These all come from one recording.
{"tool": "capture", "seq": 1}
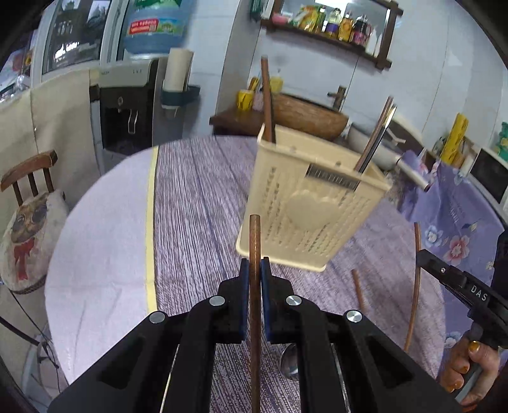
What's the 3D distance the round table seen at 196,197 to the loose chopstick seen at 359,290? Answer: Looks like 303 mm.
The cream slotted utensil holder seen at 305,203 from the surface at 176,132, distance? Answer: Roughly 843 mm.
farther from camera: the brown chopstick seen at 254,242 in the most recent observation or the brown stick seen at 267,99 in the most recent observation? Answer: Probably the brown stick.
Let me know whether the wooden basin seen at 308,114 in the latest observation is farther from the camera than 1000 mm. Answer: No
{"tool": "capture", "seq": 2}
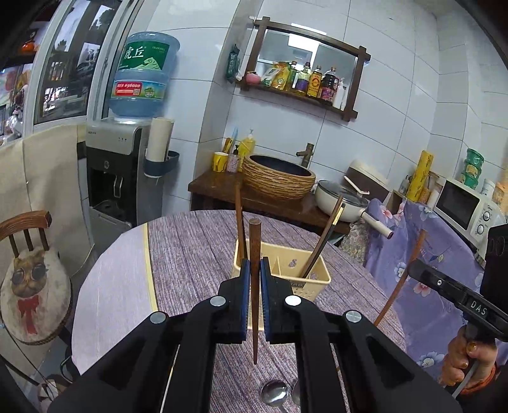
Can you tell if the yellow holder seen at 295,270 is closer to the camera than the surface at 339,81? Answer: Yes
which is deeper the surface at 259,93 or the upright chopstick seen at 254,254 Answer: I'd go with the surface at 259,93.
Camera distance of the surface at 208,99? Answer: It's 755 mm away.
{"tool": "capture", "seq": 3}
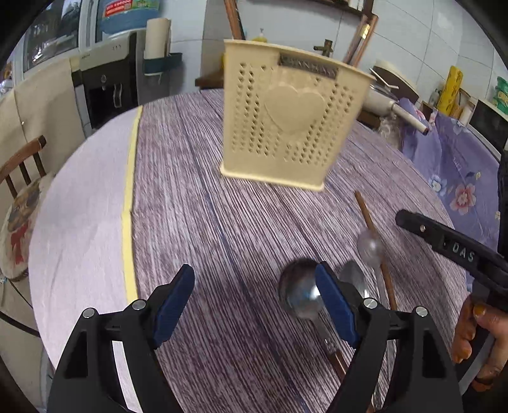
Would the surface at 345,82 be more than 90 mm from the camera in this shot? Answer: Yes
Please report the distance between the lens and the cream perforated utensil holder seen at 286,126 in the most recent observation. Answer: The cream perforated utensil holder seen at 286,126 in the most recent observation sits about 175 mm away.
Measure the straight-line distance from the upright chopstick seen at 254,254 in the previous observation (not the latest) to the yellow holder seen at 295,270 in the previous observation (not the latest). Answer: Looks like 232 mm.
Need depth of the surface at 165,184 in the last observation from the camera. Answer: 208 mm or so.
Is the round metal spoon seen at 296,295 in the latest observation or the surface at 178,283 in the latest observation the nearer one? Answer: Should be the surface at 178,283 in the latest observation.
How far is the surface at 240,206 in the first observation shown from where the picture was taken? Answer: Its depth is about 330 mm.
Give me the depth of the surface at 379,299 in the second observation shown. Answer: 445 mm or so.
